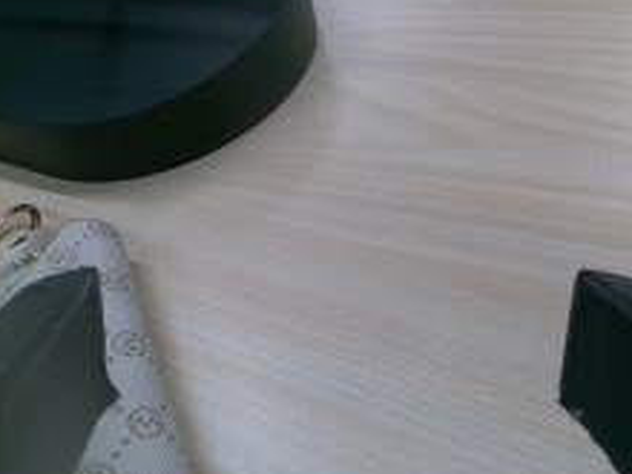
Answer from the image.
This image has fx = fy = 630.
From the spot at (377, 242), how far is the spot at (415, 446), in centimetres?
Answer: About 7cm.
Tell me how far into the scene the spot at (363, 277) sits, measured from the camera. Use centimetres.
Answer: Looks like 19cm.
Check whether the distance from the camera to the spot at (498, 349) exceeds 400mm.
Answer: no
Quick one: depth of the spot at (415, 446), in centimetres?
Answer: It's roughly 16cm from the lens.
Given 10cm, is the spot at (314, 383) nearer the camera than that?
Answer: no
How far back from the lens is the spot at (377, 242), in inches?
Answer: It's roughly 8in from the lens.
